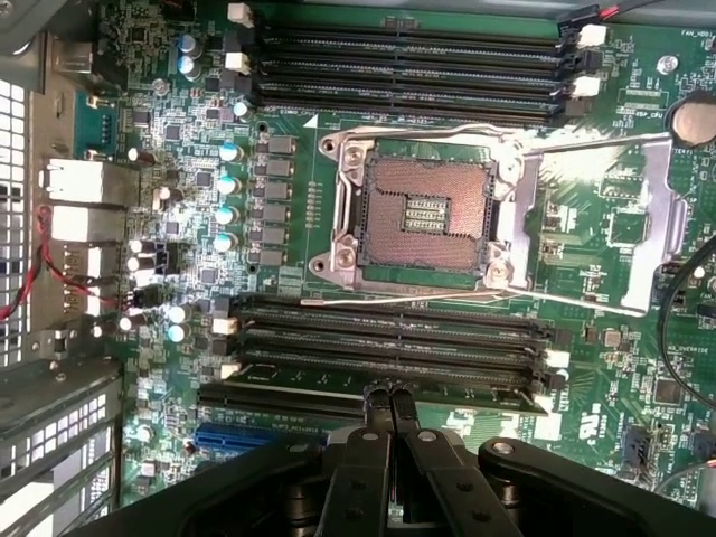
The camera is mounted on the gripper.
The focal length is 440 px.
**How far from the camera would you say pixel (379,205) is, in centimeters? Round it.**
Approximately 20 cm

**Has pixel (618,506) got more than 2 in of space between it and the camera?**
Yep

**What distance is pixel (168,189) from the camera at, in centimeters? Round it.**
Approximately 20 cm

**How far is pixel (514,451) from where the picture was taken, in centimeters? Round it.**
Approximately 10 cm

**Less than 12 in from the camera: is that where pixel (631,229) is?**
Yep

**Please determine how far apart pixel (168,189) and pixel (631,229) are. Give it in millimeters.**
Approximately 210 mm

